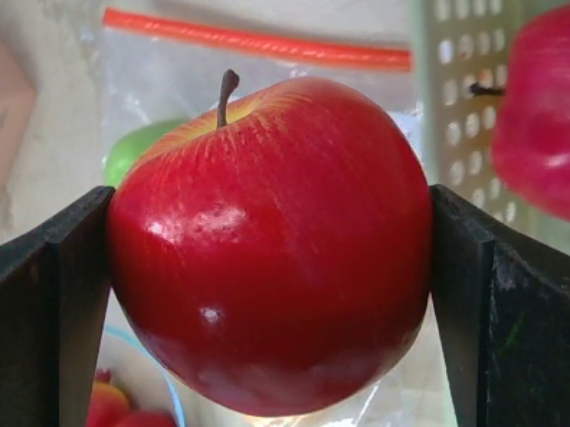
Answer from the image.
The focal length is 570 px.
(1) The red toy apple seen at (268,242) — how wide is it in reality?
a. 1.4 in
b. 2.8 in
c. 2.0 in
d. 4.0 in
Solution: b
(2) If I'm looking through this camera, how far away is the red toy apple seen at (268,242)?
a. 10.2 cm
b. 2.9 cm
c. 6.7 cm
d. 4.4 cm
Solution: a
